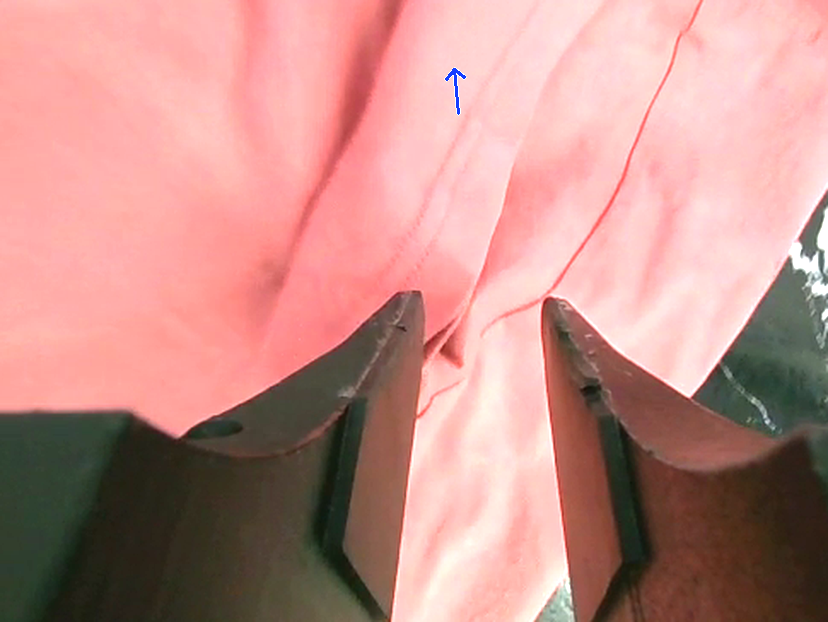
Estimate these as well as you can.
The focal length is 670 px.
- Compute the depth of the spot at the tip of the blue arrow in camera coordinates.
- 190 millimetres
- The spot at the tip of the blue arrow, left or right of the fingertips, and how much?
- left: 9 millimetres
